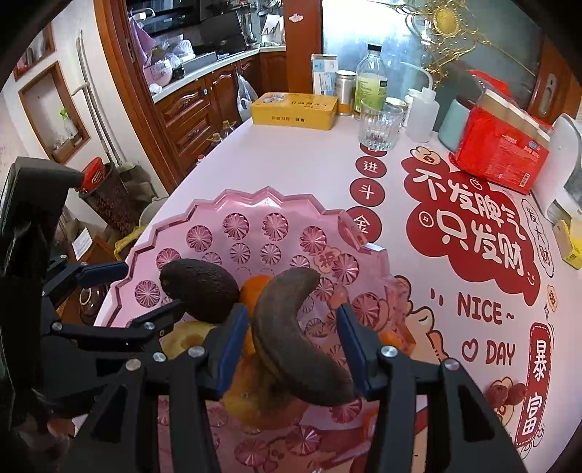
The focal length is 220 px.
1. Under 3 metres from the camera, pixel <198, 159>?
yes
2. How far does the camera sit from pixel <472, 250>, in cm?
25.1 centimetres
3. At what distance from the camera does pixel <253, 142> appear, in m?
0.400 metres
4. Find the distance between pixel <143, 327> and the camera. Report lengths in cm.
10.4 centimetres
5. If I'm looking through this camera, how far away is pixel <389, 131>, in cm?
35.1 centimetres
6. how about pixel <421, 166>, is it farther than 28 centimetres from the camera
yes
